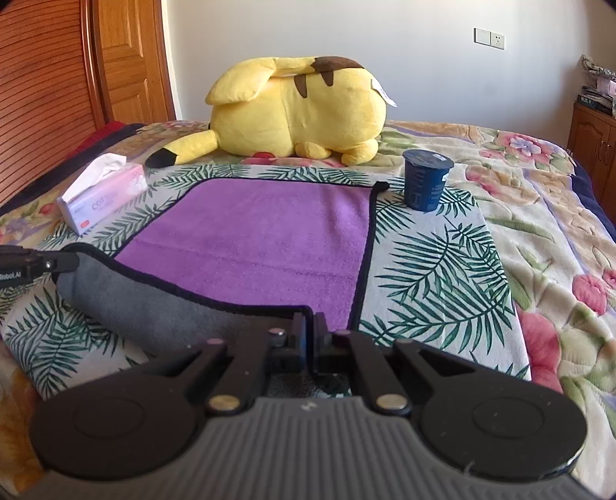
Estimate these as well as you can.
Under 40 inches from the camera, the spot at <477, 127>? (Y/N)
Y
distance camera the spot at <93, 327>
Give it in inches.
~8.1 inches
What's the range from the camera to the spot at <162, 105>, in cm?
~150.2 centimeters
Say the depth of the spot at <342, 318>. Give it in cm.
~21.6 centimeters
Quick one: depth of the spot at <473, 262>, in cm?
~26.5 centimeters
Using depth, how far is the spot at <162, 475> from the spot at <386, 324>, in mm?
~202 millimeters
